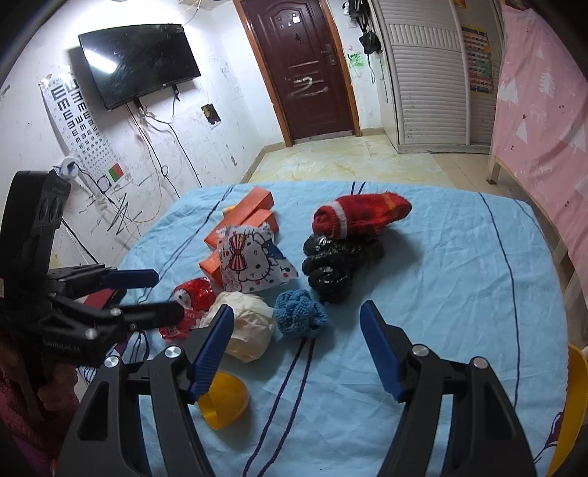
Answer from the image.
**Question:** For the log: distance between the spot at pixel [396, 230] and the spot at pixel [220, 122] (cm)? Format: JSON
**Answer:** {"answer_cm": 201.1}

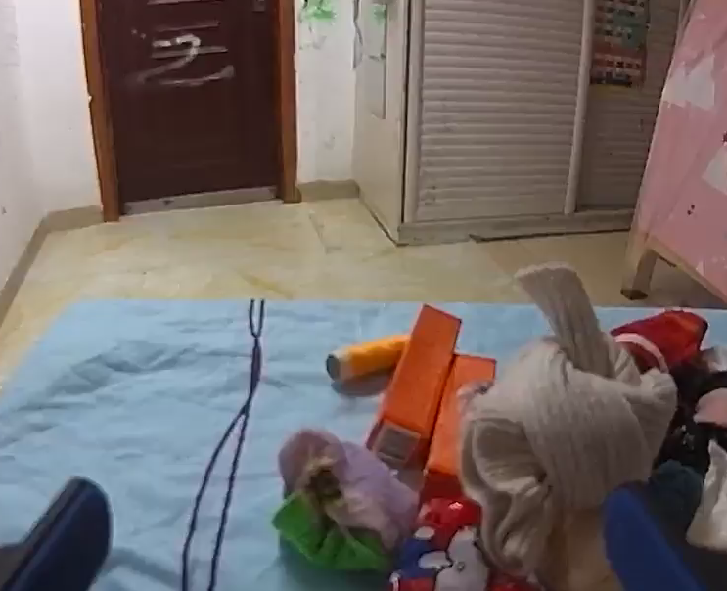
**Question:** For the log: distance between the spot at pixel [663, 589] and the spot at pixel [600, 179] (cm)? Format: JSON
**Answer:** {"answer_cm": 268.1}

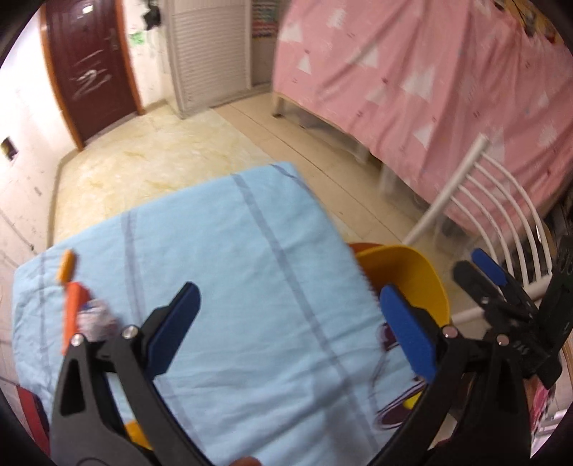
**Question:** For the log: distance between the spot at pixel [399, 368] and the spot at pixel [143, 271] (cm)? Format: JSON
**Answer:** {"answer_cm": 29.5}

